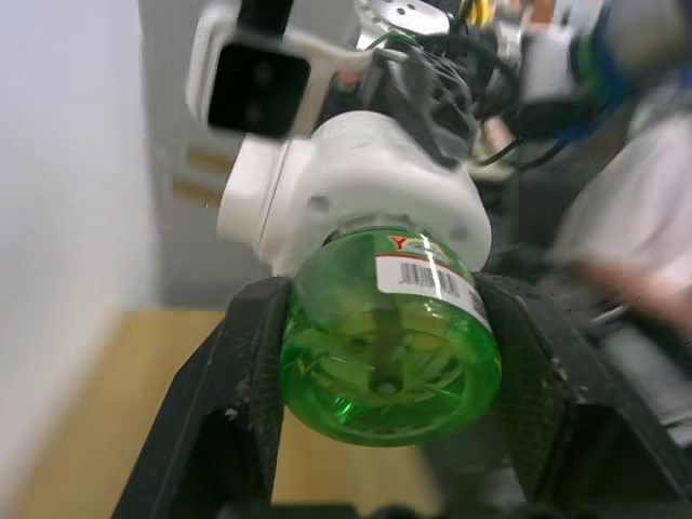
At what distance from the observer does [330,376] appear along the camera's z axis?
78mm

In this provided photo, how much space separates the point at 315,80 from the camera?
0.558ft

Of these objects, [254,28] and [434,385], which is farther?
[254,28]

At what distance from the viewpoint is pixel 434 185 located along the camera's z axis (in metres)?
0.107

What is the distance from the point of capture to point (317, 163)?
0.111 metres

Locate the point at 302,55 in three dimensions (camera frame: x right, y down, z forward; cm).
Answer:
(-1.5, -7.7, 16.4)

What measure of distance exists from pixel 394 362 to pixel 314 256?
0.029m

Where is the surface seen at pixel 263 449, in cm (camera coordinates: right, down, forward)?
(-1.2, 3.0, 6.7)

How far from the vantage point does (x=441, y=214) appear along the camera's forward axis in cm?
10.9

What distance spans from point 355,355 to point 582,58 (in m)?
0.275

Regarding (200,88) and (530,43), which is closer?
(200,88)

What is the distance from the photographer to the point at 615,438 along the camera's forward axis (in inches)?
2.36

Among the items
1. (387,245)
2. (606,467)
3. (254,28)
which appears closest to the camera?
(606,467)

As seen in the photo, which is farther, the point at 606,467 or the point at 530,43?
the point at 530,43

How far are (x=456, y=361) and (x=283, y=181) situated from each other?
0.223ft

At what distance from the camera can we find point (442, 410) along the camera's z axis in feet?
0.268

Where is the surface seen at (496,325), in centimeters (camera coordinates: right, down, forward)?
(3.0, 1.4, 8.3)

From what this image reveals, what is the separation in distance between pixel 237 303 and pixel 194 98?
0.408ft

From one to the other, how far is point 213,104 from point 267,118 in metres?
0.022

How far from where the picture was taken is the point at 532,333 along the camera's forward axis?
0.071 metres

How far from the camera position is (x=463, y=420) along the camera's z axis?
8.2cm

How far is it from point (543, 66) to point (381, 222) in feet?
0.757

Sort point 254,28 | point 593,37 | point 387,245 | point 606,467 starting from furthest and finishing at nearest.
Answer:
point 593,37, point 254,28, point 387,245, point 606,467
